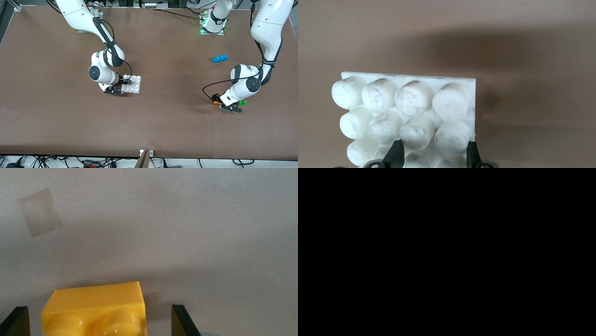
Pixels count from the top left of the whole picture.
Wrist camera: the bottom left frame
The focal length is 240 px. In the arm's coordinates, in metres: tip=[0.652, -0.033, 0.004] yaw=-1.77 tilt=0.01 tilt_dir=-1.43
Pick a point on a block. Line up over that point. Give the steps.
Block: pixel (96, 313)
Where the gripper would land: (101, 310)
Gap right in the picture ~ -0.002 m
Gap up in the picture ~ 0.008 m
Picture right, in the arm's axes = (cos(yaw), sin(yaw)) = (cos(-1.77), sin(-1.77)) = (-0.198, -0.980)
Picture up, in the arm's axes = (-sin(yaw), cos(yaw)) = (0.980, -0.198)
Move = gap right * picture right + gap up * picture up = -0.002 * (-0.198, -0.980) + 0.008 * (0.980, -0.198) = (0.008, 0.000) m
Goal = tip + move = (0.652, -0.033) + (0.008, 0.000) = (0.660, -0.033) m
Length of the move = sqrt(0.008**2 + 0.000**2) = 0.008 m
Lined up already (within 0.02 m)? 0.008 < 0.02, so yes
